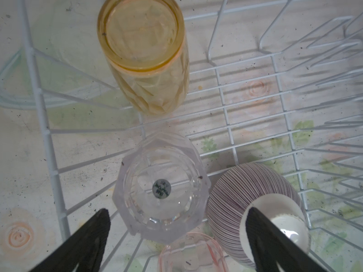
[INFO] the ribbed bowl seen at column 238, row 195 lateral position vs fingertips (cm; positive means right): +6
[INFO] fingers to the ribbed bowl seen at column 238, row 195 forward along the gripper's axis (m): 0.05
